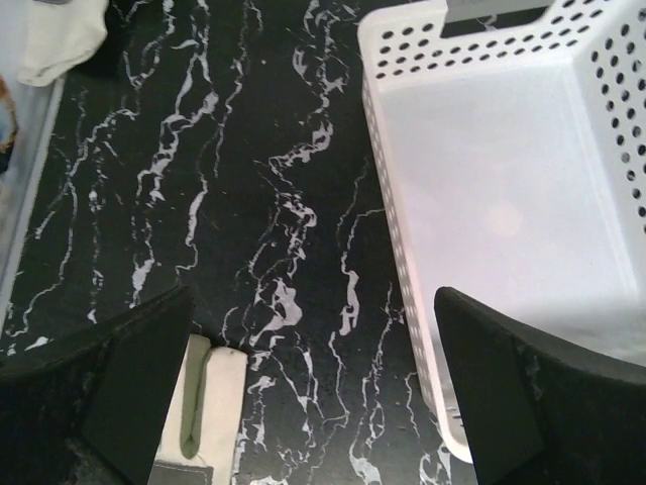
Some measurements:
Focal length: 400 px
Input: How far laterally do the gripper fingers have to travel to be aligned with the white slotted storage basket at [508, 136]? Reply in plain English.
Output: It's 164mm to the right.
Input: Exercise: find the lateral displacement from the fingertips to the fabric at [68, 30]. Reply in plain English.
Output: Should be 231mm to the left.
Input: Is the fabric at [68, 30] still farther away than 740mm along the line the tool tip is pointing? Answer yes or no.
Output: No.
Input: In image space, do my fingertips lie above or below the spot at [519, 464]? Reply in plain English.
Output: The fingertips appear above the spot at [519, 464] in the camera image.
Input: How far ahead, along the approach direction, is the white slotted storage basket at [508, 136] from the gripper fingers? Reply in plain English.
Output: The white slotted storage basket at [508, 136]: 207mm.
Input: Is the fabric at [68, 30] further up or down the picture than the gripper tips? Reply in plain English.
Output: In the picture, the fabric at [68, 30] appears further up.
